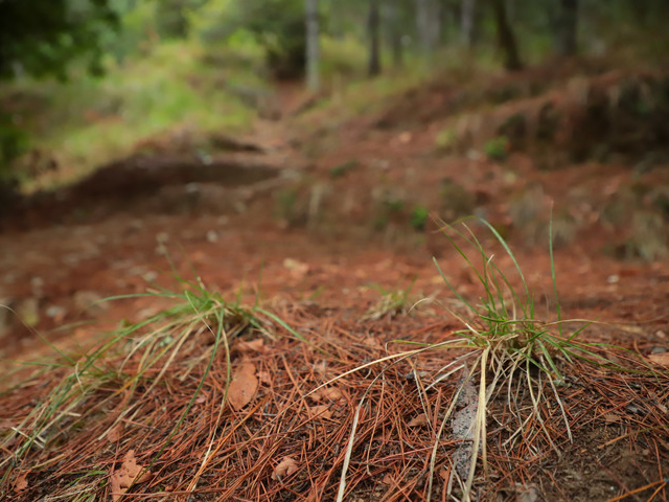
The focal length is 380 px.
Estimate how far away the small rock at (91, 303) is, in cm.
273.6
